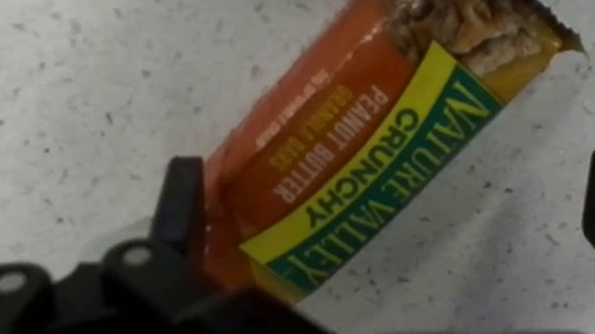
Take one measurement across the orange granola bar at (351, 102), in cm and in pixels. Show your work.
Actual span ≈ 4.3 cm
Endpoints: (304, 50), (425, 184)
Span in pixels = √((425 - 304)² + (184 - 50)²) = 181 px
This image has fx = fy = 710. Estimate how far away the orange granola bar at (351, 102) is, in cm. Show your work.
Depth = focal length × actual span / span in pixels = 710 × 4.3 / 181 = 16.9 cm
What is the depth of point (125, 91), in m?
0.180
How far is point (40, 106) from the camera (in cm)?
17.8
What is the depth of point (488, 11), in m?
0.160
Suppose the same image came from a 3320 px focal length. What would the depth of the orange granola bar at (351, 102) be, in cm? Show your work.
Depth = focal length × actual span / span in pixels = 3320 × 4.3 / 181 = 78.9 cm
